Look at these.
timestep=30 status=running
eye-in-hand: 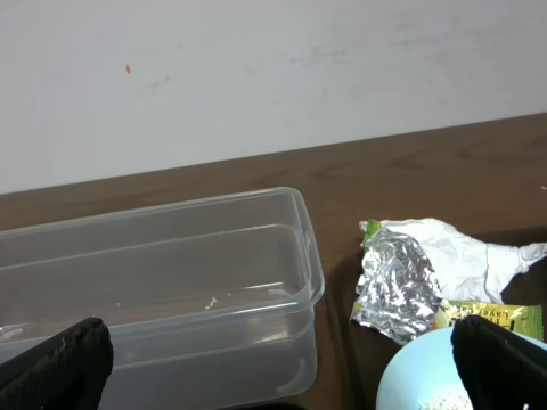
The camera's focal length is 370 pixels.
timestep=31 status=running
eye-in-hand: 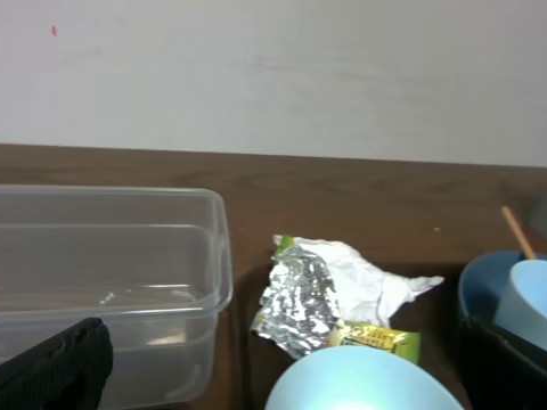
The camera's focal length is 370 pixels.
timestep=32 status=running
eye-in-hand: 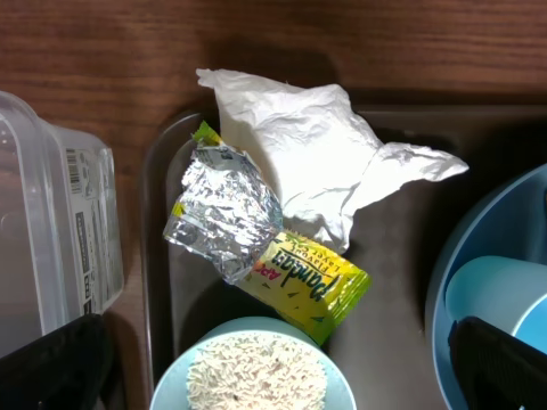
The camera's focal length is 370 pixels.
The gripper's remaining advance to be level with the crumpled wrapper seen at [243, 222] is thirteen centimetres.
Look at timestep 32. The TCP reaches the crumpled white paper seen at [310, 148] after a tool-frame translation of two centimetres to the right, one centimetre up and fourteen centimetres forward.
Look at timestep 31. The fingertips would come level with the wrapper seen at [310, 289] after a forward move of eighteen centimetres.
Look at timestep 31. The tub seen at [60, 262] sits twenty-eight centimetres from the gripper's fingertips.
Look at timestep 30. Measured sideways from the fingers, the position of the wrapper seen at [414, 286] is eleven centimetres to the right.
